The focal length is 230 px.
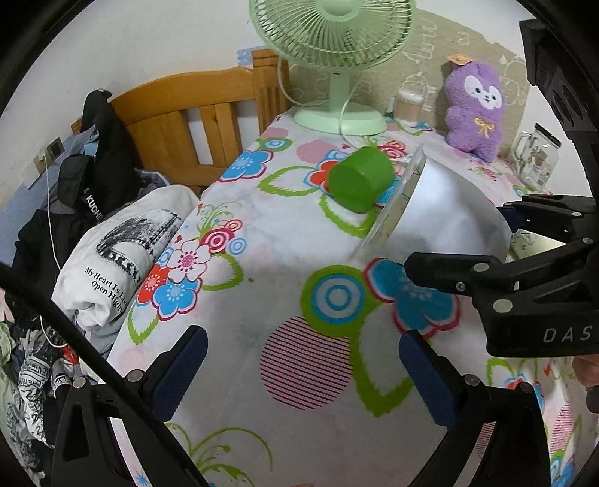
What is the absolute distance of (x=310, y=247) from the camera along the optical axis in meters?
0.189

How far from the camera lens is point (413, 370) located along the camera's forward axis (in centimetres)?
9.2

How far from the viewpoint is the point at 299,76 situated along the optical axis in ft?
1.285

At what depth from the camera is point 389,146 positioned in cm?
31.1

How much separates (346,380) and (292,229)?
0.429ft

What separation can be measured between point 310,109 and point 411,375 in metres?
0.427

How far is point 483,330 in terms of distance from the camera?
0.137 metres

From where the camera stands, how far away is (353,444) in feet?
0.332

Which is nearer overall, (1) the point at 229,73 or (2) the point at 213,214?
(2) the point at 213,214

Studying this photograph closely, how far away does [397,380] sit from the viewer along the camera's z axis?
12.4 centimetres

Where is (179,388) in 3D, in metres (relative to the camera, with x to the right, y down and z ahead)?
(-0.050, 0.051, 0.073)

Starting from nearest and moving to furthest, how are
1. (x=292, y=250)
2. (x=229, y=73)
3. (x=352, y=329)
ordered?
(x=352, y=329), (x=292, y=250), (x=229, y=73)

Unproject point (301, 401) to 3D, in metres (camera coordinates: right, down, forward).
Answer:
(0.000, 0.084, 0.119)

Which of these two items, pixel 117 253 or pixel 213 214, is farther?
pixel 117 253

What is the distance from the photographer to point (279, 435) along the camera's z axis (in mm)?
106

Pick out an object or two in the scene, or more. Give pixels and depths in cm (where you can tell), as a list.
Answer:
- green cylinder [361,178]: 18.2 cm
- glass mug [535,157]
- purple plush toy [476,109]
- green fan [337,75]

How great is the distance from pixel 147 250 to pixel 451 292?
401 millimetres

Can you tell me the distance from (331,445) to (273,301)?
10.5 cm
